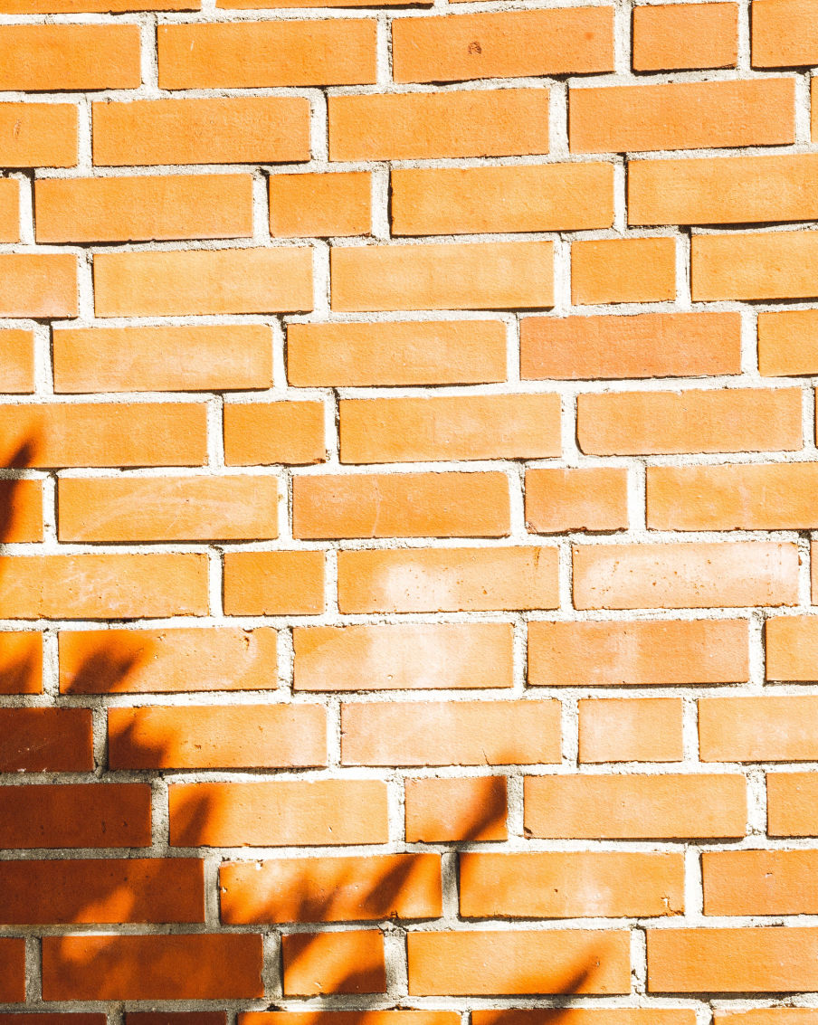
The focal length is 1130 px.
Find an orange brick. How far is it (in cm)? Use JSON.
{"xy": [683, 115], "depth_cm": 119.3}
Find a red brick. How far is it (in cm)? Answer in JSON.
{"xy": [685, 574], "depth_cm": 120.3}
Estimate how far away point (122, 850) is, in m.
1.224
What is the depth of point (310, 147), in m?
1.207
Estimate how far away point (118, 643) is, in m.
1.219
